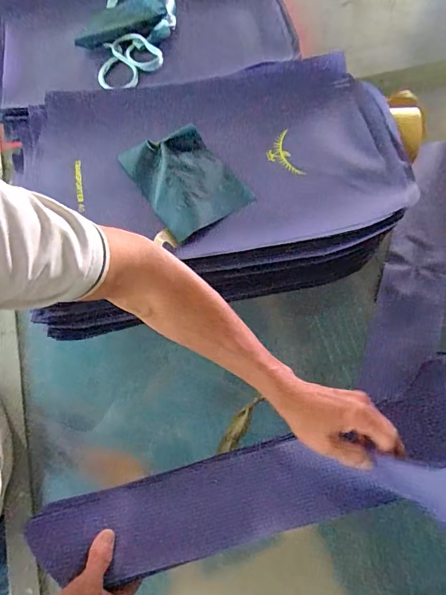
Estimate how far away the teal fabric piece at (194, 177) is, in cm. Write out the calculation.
Edges: (148, 140), (209, 227)
Actual size ≈ 15.7 cm
Size in pixels = √((209 - 148)² + (227 - 140)²) = 106 px
Focal length ≈ 420 px
Distance from the camera = focal length × actual size / size in pixels = 420 × 15.7 / 106 = 62.2 cm
